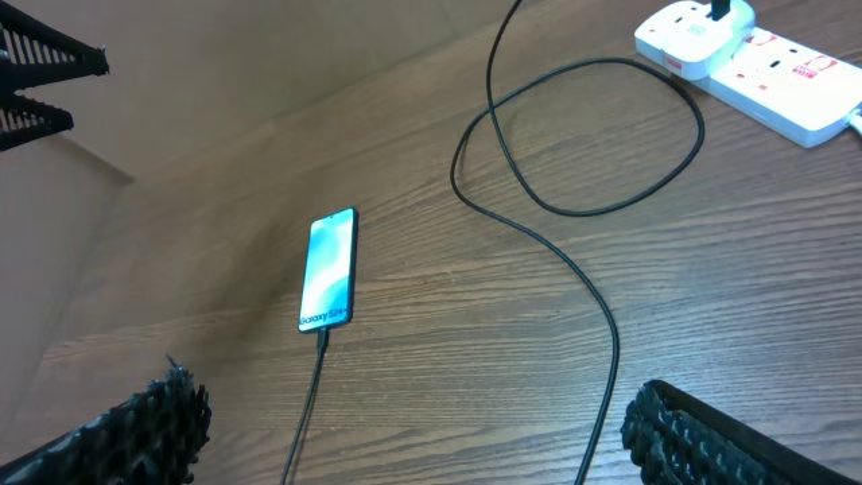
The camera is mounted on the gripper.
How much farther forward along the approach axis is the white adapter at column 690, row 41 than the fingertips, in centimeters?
35.0
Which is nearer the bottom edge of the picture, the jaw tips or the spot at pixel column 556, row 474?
the spot at pixel column 556, row 474
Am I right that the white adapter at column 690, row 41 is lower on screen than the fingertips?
no
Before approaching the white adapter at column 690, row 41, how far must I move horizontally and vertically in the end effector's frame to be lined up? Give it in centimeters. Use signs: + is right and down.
(22.9, -7.3)
